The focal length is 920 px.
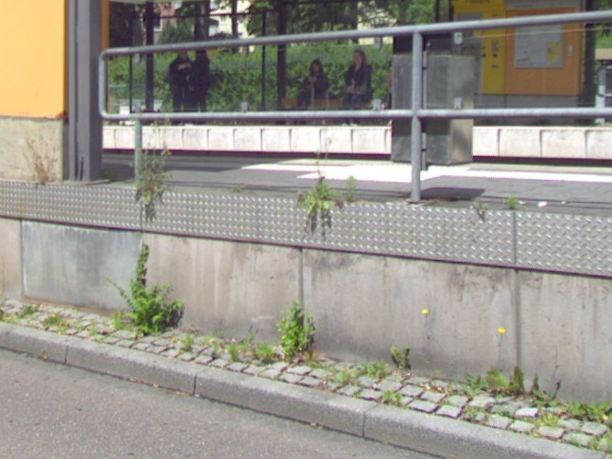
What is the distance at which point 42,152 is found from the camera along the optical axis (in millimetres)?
6272

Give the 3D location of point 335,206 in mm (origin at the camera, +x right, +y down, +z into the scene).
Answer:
(142, -121, 5013)

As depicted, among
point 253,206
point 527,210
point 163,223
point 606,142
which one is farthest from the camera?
point 606,142

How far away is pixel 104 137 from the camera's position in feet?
20.2

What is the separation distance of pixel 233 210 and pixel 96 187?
1.11 meters

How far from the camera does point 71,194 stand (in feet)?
20.0

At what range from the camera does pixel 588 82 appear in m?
15.3

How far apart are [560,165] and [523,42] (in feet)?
30.7

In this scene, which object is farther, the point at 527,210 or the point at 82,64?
the point at 82,64

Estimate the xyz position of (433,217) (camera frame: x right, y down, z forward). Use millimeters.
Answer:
(609, -68, 4688)

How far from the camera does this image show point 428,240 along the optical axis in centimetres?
472

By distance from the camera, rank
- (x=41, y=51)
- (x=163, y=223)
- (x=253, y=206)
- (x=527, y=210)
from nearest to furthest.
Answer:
1. (x=527, y=210)
2. (x=253, y=206)
3. (x=163, y=223)
4. (x=41, y=51)

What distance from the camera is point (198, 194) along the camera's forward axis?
18.0 ft

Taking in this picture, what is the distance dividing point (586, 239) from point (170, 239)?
8.05 ft

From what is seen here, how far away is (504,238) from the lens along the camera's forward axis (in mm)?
4548

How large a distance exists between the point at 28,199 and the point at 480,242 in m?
3.26

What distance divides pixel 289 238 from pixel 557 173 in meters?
1.87

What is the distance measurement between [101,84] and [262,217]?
1.55 meters

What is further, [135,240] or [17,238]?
[17,238]

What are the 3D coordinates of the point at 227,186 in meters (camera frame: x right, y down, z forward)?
(-0.50, -0.26, 5.81)

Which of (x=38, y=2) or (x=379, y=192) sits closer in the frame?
(x=379, y=192)

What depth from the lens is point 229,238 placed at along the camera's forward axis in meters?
5.41

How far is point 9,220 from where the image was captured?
21.4 ft
